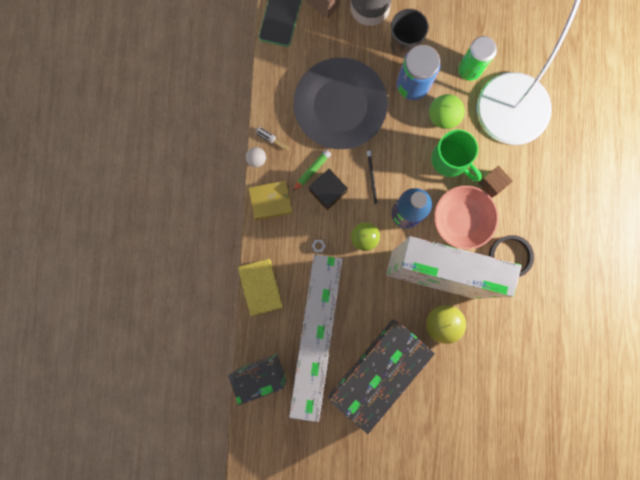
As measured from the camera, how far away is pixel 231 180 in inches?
91.25

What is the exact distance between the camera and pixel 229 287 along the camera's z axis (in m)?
2.28

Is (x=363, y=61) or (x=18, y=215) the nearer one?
(x=363, y=61)

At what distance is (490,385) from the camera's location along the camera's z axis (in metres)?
1.48

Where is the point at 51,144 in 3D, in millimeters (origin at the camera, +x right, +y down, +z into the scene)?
(-897, -319, 2329)

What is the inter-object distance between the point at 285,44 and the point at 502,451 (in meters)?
0.99

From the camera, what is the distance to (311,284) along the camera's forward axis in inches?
51.31

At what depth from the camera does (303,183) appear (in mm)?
1504

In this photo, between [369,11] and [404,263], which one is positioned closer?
[404,263]

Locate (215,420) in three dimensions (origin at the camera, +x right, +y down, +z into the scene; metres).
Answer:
(-0.336, 0.581, 2.243)

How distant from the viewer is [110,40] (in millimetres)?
2364

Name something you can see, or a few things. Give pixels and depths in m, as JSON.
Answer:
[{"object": "cup", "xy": [407, 31], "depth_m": 1.530}, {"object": "jar", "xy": [418, 72], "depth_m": 1.387}]

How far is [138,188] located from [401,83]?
3.782 feet

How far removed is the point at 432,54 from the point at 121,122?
1299 mm

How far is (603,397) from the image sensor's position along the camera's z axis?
1474 mm

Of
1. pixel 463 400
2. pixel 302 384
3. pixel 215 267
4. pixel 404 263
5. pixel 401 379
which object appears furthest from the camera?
pixel 215 267

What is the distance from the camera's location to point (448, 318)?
1417mm

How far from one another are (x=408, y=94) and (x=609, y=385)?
2.467ft
